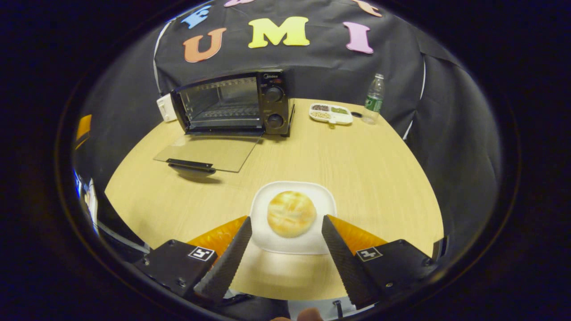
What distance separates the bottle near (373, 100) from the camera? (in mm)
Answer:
About 373 millimeters
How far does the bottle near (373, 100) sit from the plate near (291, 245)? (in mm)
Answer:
About 518 millimeters
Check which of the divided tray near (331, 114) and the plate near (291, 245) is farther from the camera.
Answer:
The divided tray
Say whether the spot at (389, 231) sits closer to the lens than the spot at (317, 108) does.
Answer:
Yes
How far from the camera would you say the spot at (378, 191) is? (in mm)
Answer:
About 236 millimeters
